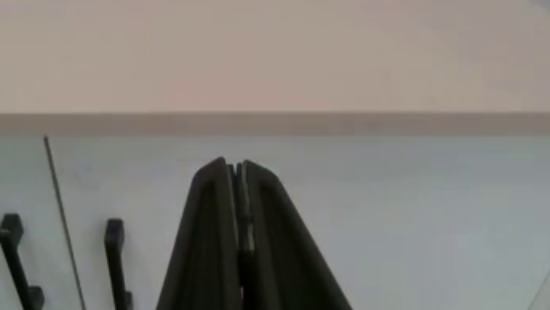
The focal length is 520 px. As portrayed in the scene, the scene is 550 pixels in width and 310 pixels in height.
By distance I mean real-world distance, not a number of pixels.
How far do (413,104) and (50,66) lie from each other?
252mm

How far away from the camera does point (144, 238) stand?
1.384ft

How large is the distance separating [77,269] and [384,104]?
0.289m

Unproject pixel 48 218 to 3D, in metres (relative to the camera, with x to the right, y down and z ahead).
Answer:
(-0.181, 0.050, 0.395)

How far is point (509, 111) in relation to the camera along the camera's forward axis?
1.183 feet

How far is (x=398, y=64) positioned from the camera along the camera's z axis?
0.393m

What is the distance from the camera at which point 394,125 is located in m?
0.358

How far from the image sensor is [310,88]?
365 millimetres

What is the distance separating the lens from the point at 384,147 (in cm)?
38.2

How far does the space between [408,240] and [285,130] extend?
161mm

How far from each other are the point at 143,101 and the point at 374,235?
0.714 ft

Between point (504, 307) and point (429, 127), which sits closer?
point (429, 127)

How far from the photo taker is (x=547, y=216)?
437mm

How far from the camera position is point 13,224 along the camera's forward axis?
37.7 cm

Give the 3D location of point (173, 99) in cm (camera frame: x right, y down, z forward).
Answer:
(-6.8, -3.6, 34.5)

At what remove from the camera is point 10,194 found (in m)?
0.377

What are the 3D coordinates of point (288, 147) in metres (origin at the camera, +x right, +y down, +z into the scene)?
(0.008, -0.005, 0.376)

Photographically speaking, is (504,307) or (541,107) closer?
(541,107)

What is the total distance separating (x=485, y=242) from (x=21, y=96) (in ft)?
1.233

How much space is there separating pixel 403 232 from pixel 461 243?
5.2 cm

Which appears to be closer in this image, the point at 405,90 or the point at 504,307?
the point at 405,90
